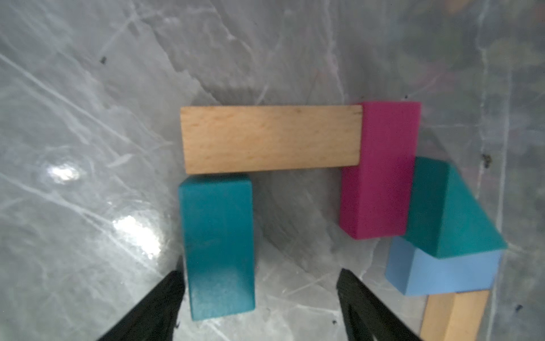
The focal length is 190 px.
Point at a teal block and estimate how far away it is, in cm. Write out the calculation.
Pixel: (217, 245)
Edge pixels: (184, 248), (253, 245)
Apparent size = sqrt((253 - 184)^2 + (248 - 245)^2) = 69 px
True size ≈ 2.7 cm
Depth = focal length * true size / apparent size = 190 * 2.7 / 69 = 7.4 cm
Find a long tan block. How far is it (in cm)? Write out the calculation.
Pixel: (271, 138)
Edge pixels: (182, 140), (360, 138)
Apparent size = sqrt((360 - 182)^2 + (140 - 138)^2) = 178 px
True size ≈ 7.1 cm
Depth = focal length * true size / apparent size = 190 * 7.1 / 178 = 7.6 cm
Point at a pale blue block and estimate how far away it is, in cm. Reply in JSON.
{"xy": [442, 272], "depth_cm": 9.7}
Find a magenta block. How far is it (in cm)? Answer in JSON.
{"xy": [381, 148], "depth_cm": 8.1}
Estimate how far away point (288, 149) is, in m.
0.08
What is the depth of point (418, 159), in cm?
8.4
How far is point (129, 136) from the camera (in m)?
0.08
